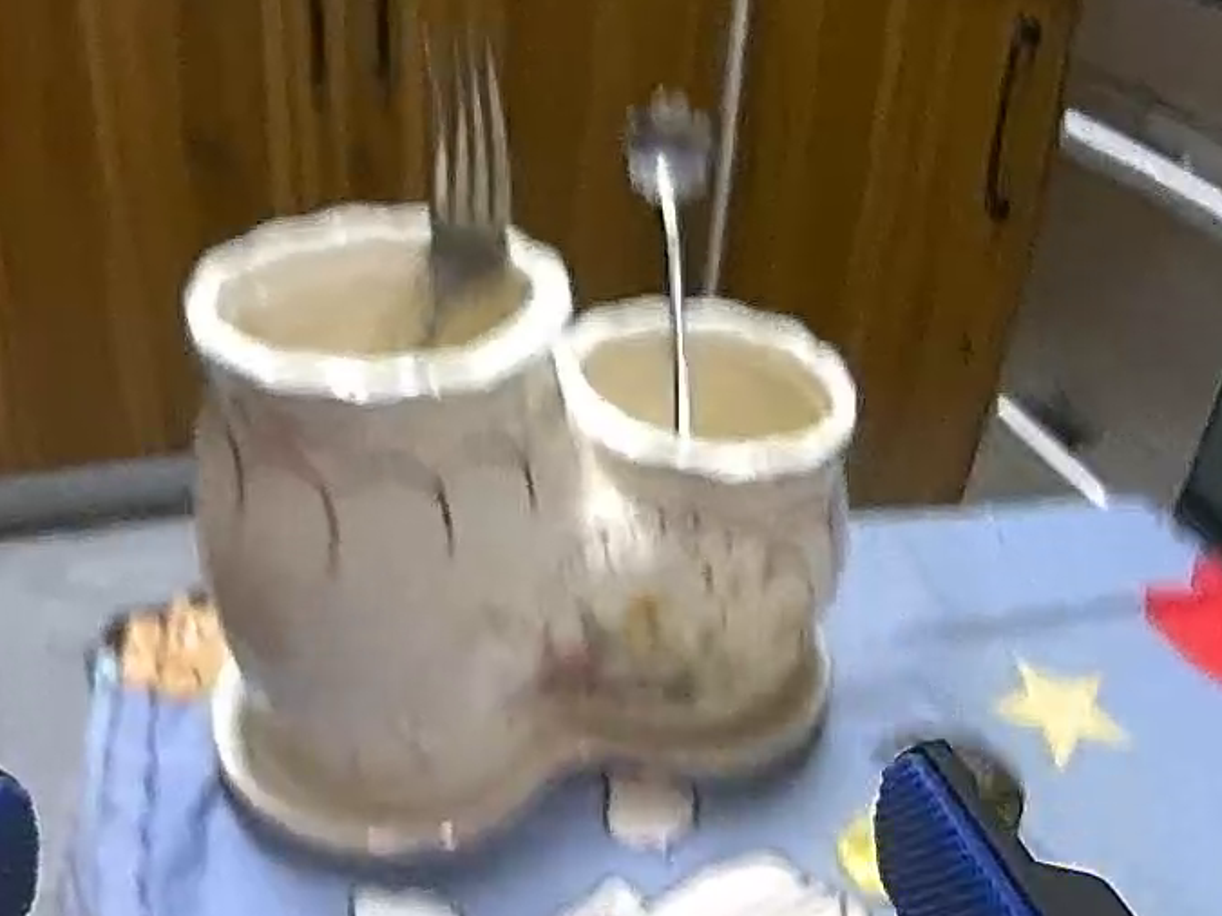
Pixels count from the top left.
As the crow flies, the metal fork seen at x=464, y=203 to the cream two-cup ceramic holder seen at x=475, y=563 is 8.8 cm.
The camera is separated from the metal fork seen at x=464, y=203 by 26.3 cm.
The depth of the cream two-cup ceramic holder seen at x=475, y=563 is 23.6 cm.
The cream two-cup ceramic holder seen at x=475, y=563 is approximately 15.8 cm in width.
